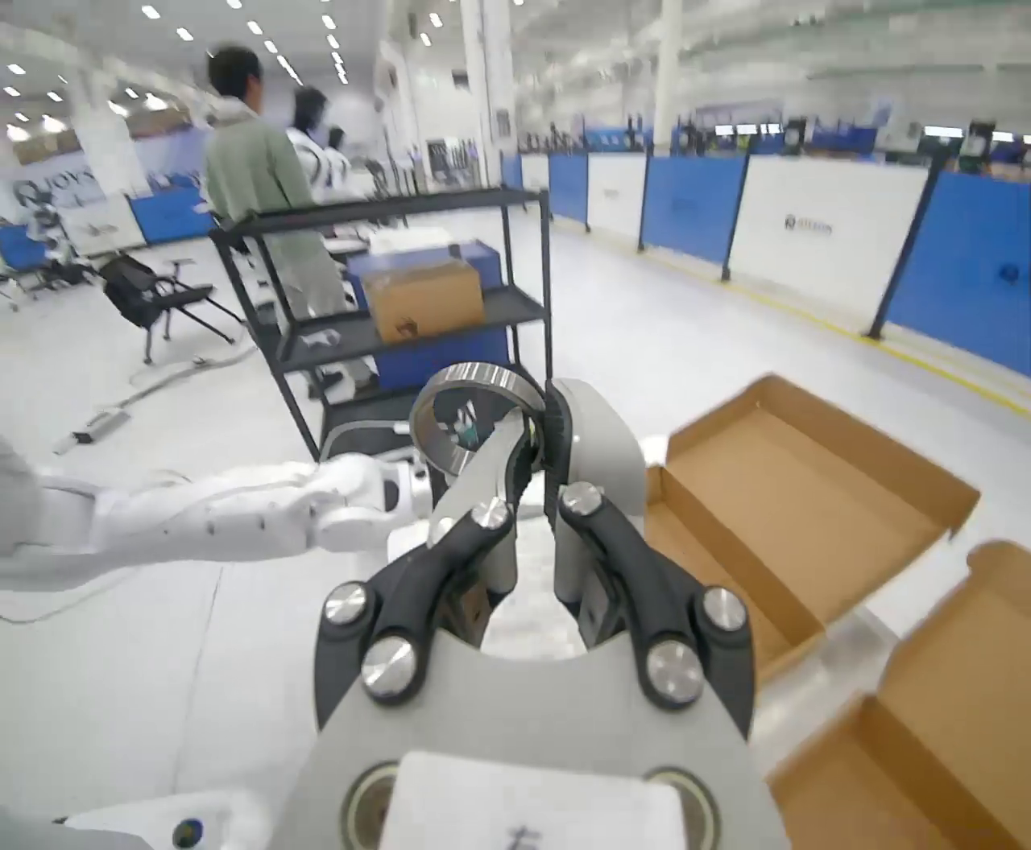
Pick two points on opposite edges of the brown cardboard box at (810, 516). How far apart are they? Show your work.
Physical size ≈ 32.1 cm
Edge pixels: (720, 407), (872, 591)
Size in the image = sqrt((872 - 720)^2 + (591 - 407)^2) = 239 px
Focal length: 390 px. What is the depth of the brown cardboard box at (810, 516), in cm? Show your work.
Depth = focal length * physical size / size in the image = 390 * 32.1 / 239 = 52.4 cm
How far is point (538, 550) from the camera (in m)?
0.611
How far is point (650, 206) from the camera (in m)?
4.326
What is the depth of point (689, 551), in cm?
58.7
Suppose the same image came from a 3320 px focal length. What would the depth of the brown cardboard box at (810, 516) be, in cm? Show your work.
Depth = focal length * physical size / size in the image = 3320 * 32.1 / 239 = 445.9 cm
